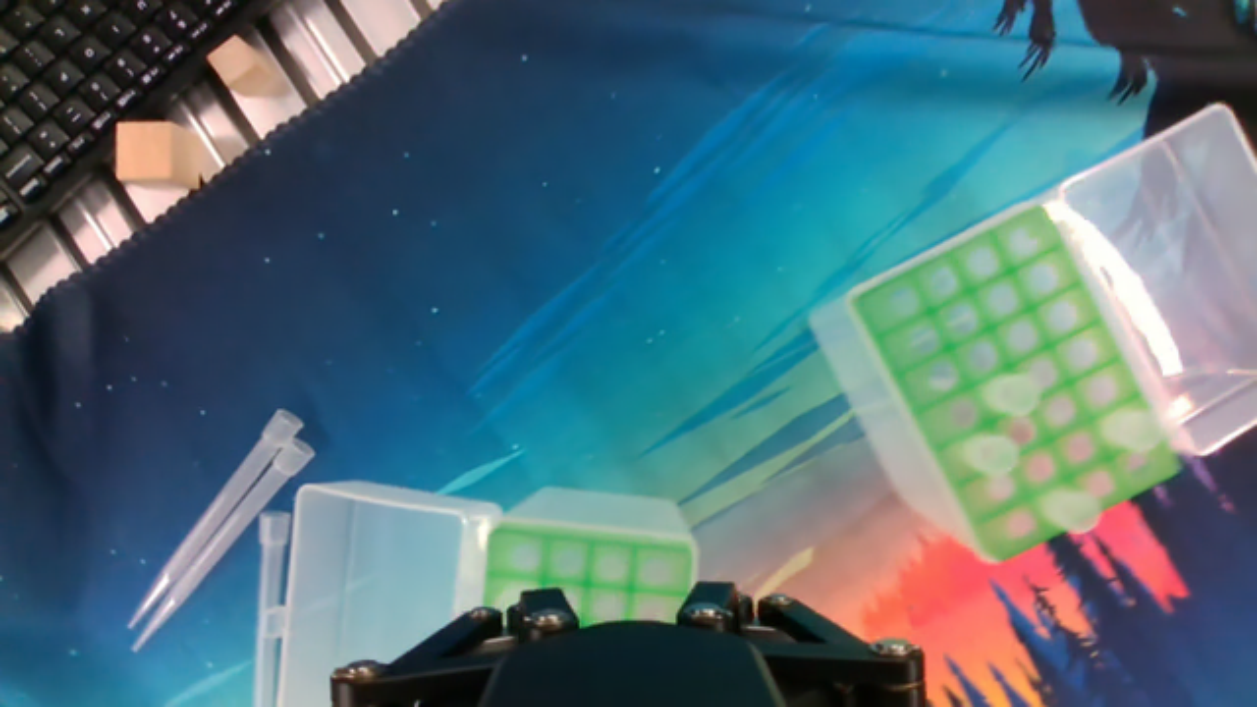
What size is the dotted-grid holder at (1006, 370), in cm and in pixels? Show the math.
Physical span ≈ 12.2 cm
Opposite edges: (941, 246), (1089, 523)
Span in pixels = √((1089 - 941)² + (523 - 246)²) = 314 px
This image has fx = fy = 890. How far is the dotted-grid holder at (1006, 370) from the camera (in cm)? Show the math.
Depth = focal length · physical span / span in pixels = 890 · 12.2 / 314 = 34.6 cm
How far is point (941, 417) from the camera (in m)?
0.361
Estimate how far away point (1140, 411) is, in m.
0.355
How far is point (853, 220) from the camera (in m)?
0.491
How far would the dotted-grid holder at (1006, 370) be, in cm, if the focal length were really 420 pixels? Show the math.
Depth = focal length · physical span / span in pixels = 420 · 12.2 / 314 = 16.3 cm
